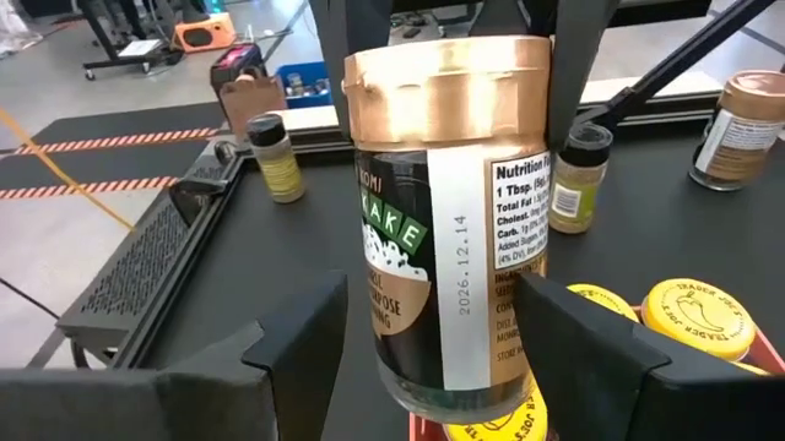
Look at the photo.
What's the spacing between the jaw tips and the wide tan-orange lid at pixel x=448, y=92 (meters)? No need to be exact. 0.05 m
